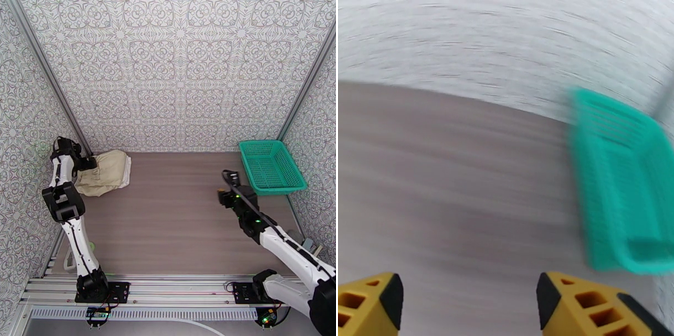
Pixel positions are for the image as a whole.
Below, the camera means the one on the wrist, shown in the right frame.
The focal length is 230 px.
Operator: how far do I still have to push forward to be even with the basket located at x=629, y=188
Robot: 27.7 cm
Operator: Side of the basket located at x=629, y=188 with respect to the end effector: left or right?
Robot: right
